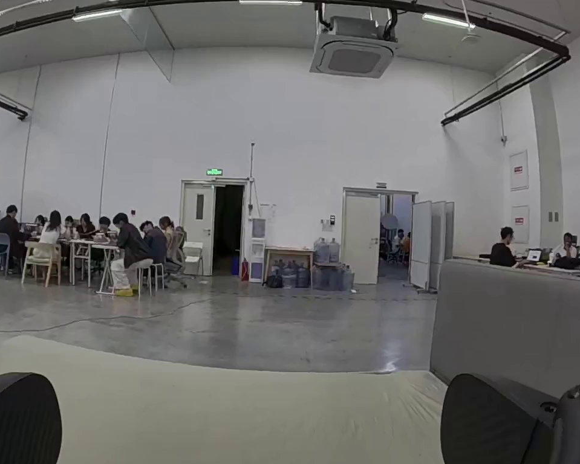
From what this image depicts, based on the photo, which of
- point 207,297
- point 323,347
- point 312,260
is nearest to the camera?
point 323,347

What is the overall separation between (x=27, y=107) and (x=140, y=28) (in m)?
4.440

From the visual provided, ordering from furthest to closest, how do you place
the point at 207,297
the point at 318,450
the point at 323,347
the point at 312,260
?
the point at 312,260 > the point at 207,297 > the point at 323,347 > the point at 318,450

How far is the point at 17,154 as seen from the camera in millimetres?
6894

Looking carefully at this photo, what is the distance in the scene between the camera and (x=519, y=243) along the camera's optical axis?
7.144 metres

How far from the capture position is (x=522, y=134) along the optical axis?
22.785 feet

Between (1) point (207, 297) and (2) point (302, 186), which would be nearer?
(1) point (207, 297)

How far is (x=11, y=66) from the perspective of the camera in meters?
6.612

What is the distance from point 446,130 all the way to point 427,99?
898 mm

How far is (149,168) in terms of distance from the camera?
23.712 feet

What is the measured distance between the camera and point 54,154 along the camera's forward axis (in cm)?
699.6

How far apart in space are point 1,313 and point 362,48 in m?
5.217

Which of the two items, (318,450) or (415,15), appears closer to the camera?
(318,450)

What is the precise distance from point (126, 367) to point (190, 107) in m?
7.134

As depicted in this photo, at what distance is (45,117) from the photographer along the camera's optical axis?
6.959m

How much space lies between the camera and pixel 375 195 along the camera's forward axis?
7671 mm

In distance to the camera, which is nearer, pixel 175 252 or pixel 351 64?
pixel 351 64

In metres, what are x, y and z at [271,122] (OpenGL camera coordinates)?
(-0.378, 2.459, -7.459)

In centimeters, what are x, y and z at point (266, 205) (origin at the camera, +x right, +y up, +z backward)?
(-50.7, 58.3, -743.4)

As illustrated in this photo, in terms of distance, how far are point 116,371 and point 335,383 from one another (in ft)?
2.897

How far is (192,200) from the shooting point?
7.392 m

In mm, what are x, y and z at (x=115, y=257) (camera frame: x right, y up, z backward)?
(-2598, -397, -4709)

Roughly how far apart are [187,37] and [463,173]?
728.0cm
